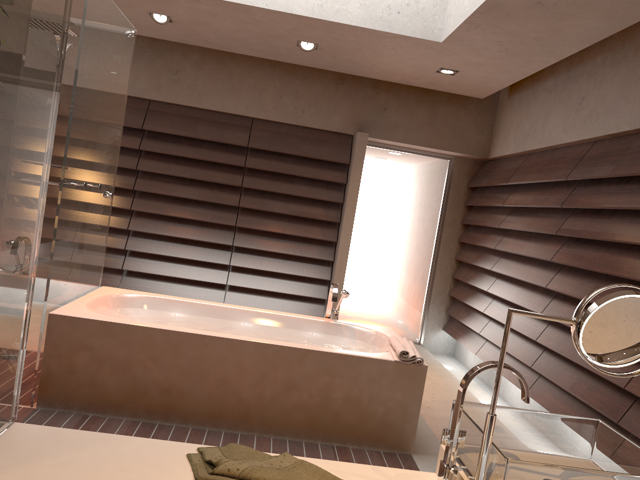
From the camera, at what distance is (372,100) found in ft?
17.6

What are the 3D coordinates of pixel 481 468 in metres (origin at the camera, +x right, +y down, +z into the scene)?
(0.33, 0.46, 1.12)

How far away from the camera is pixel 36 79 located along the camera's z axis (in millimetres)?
1186

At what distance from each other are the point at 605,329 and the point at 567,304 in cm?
278

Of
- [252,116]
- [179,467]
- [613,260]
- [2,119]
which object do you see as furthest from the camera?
[252,116]

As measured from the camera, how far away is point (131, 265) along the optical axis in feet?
17.1

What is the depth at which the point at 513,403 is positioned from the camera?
440 centimetres

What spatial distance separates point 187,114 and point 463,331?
3.36 meters

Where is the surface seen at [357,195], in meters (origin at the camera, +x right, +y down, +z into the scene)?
(0.35, -0.42, 5.16)

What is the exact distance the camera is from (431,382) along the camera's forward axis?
450 cm

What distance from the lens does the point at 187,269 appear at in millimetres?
5292

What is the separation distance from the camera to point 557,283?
3731 mm

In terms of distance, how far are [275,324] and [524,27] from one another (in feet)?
7.92

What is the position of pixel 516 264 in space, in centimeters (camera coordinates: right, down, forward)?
(158, 19, 446)

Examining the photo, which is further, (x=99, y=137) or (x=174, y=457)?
(x=99, y=137)

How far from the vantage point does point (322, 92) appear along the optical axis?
5.31 meters

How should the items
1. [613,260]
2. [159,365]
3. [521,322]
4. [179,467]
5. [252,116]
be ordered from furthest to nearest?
[252,116] > [521,322] > [613,260] > [159,365] > [179,467]

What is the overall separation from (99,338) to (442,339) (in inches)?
153

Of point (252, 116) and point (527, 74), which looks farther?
point (252, 116)

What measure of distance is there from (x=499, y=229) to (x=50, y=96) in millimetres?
4356

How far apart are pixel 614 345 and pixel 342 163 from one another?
441cm

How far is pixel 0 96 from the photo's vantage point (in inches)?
41.4

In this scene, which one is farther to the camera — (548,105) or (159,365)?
(548,105)
